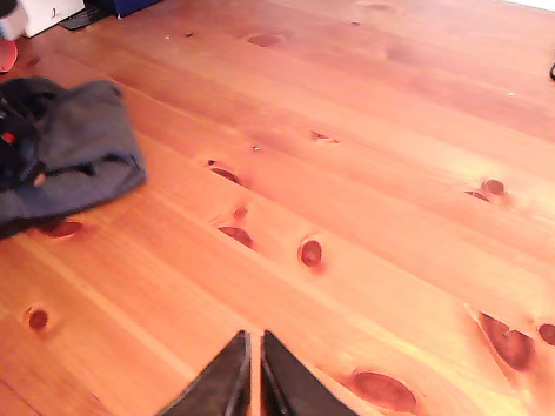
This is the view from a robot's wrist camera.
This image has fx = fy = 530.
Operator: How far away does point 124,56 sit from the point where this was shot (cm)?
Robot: 61 centimeters
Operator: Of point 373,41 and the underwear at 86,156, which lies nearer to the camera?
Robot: the underwear at 86,156
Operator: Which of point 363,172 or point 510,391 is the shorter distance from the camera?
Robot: point 510,391
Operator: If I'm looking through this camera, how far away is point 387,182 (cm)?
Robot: 43 centimeters
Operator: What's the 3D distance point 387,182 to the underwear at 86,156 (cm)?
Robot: 24 centimeters
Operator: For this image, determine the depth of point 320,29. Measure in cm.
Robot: 63 centimeters
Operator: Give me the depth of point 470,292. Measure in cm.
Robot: 35 centimeters
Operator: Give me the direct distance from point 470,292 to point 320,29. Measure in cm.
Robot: 39 centimeters
